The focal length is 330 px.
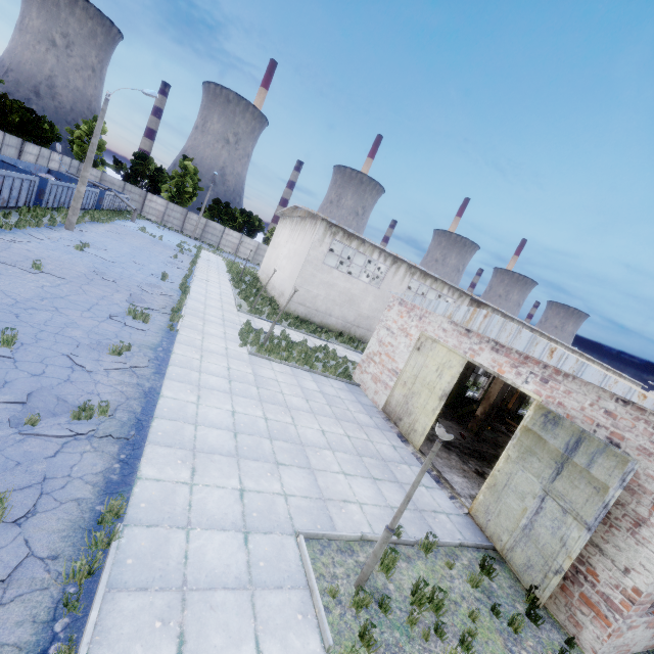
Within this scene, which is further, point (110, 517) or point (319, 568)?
point (319, 568)

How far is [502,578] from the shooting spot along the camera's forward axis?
771 centimetres

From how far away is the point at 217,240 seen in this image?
53.0 meters

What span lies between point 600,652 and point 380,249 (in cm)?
2379

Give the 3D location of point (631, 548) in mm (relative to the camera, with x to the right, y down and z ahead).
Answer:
(6119, 4453, 6582)

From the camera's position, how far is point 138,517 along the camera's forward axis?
5.30 metres

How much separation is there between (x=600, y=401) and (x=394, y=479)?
5.66 metres

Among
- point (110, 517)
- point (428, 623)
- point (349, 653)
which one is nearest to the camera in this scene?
point (349, 653)

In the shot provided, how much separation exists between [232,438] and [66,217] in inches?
982

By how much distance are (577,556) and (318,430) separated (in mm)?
6958

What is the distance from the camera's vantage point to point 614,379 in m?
7.49

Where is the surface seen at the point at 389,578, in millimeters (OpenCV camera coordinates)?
(1213, 4863, 6312)

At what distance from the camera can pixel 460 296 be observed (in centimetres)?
3062

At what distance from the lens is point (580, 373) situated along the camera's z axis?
26.6 ft

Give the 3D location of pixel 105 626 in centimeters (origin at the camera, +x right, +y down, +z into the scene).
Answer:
(-263, 356, 388)

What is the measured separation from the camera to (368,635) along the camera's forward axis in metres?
4.91

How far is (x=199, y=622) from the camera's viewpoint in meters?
4.32

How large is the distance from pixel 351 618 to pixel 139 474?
4.41 metres

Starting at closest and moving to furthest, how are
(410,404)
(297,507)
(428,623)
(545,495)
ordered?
1. (428,623)
2. (297,507)
3. (545,495)
4. (410,404)

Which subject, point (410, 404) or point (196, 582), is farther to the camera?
point (410, 404)

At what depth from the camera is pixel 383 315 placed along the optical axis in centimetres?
1706

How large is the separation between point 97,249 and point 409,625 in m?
23.3

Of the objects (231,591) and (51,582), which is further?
(231,591)
